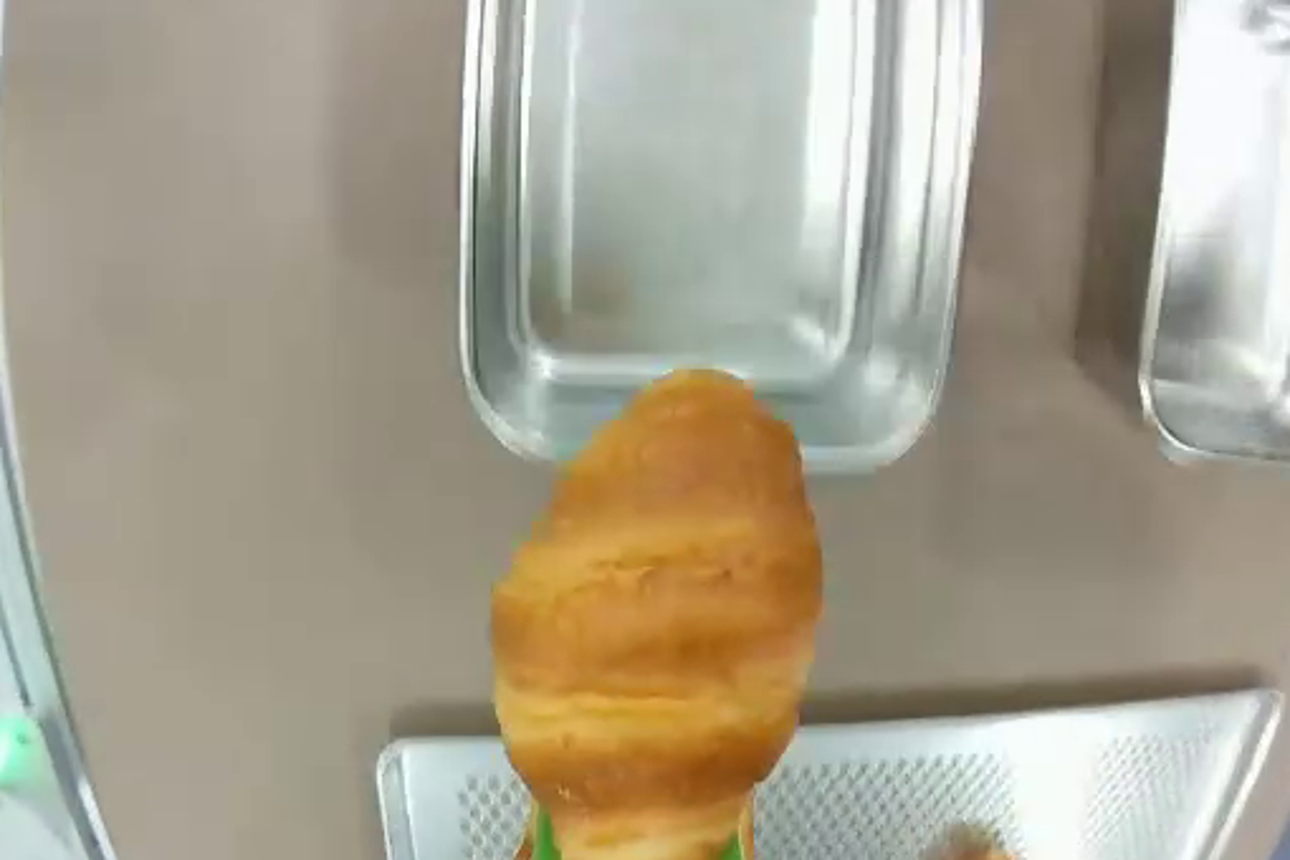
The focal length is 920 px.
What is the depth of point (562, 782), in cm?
11.1
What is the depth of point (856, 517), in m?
0.311
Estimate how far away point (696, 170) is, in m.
0.257
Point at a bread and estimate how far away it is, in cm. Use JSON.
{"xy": [658, 603], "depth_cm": 10.9}
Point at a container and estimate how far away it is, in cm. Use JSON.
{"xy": [1265, 122], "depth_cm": 26.1}
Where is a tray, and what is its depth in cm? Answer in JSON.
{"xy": [1114, 800], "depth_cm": 38.0}
